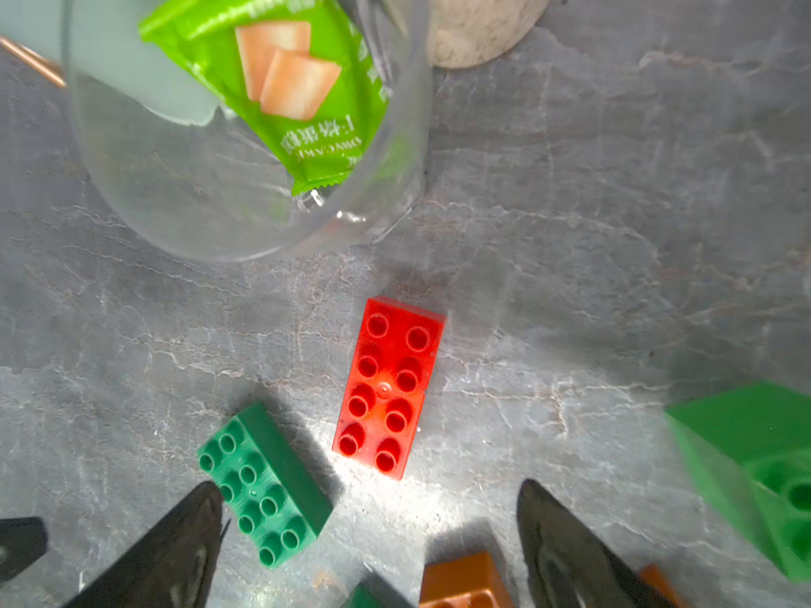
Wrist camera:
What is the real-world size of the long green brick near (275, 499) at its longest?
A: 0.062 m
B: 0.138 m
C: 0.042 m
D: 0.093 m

A

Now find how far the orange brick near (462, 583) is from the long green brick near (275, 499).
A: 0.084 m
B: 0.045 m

A

